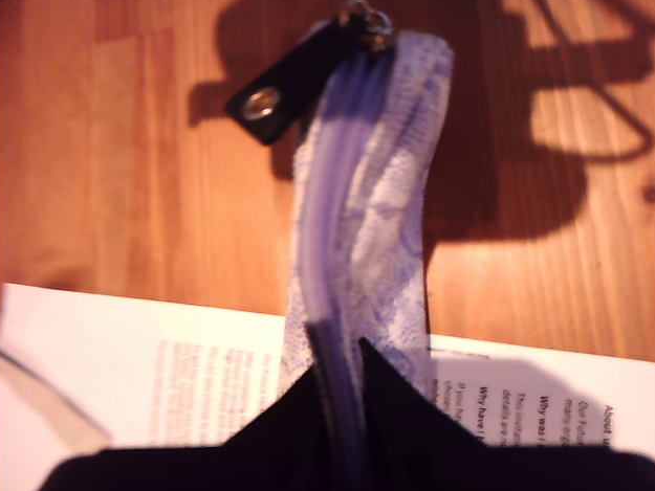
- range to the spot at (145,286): 23 cm
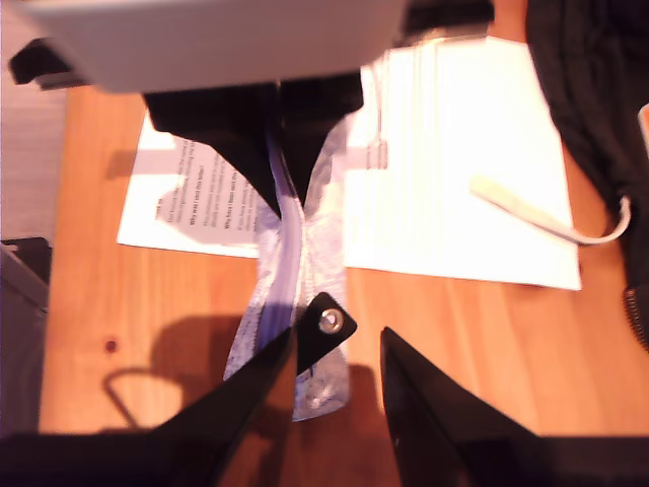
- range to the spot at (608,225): 34 cm
